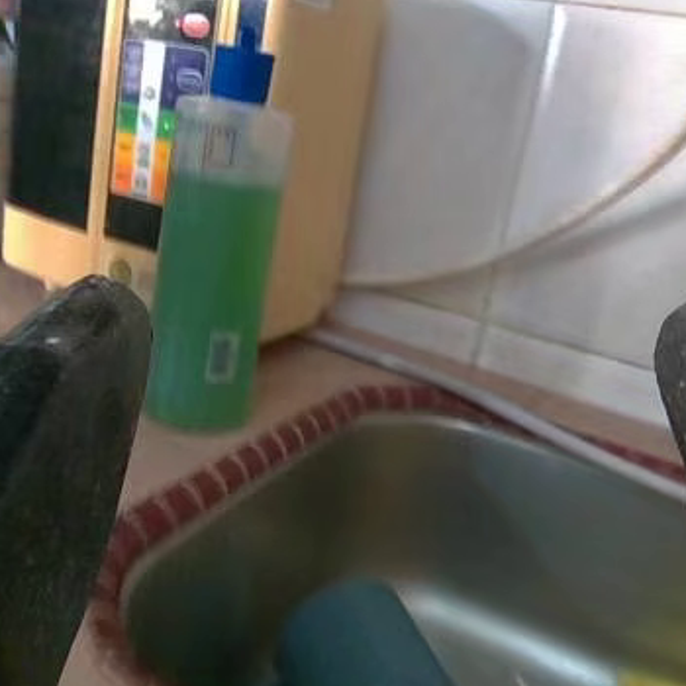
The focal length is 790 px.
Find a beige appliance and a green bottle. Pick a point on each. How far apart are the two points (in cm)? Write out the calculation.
Beige appliance: at (320, 65), depth ≈ 49.8 cm
Green bottle: at (214, 261), depth ≈ 39.4 cm
Offset in the image plane ≈ 13.6 cm
Depth offset = 49.8 − 39.4 = 10.4 cm
Distance = √(offset in the image plane² + depth offset²) = √(13.6² + 10.4²) = 17.1 cm
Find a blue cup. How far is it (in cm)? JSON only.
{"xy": [365, 675], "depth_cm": 39.9}
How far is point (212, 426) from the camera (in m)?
0.417
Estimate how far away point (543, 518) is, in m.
0.504
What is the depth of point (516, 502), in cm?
51.0
